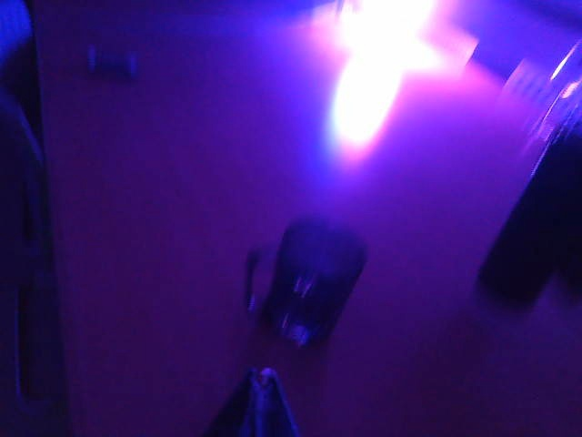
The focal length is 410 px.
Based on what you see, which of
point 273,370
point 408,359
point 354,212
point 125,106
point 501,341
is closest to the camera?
point 273,370

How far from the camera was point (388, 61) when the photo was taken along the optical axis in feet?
4.101

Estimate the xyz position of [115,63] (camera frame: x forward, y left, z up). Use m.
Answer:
(0.751, 0.333, 0.283)

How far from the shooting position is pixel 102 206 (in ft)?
1.523

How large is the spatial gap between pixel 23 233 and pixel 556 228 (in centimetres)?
143.6

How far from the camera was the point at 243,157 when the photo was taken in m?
0.619

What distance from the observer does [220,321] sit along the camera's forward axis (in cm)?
38.1

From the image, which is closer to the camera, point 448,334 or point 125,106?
point 448,334

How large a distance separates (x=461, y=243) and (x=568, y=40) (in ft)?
3.908

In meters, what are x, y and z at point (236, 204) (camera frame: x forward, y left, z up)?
(0.526, 0.079, 0.019)

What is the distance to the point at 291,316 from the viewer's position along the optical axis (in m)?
0.364

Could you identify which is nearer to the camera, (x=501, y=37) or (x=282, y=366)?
(x=282, y=366)

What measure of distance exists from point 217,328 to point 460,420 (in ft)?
0.749

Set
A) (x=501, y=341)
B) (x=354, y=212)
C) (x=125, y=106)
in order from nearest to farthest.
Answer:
(x=501, y=341) → (x=354, y=212) → (x=125, y=106)

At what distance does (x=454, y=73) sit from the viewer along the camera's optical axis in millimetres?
1328

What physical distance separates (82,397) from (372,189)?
46.6cm

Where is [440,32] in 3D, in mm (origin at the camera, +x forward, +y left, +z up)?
(1669, -570, 752)

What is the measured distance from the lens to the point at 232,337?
14.64 inches

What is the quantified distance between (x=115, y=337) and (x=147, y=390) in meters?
0.056

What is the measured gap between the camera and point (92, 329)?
0.346m

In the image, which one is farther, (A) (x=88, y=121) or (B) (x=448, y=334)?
(A) (x=88, y=121)

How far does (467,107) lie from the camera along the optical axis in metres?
1.080

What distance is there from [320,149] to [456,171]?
0.264 m
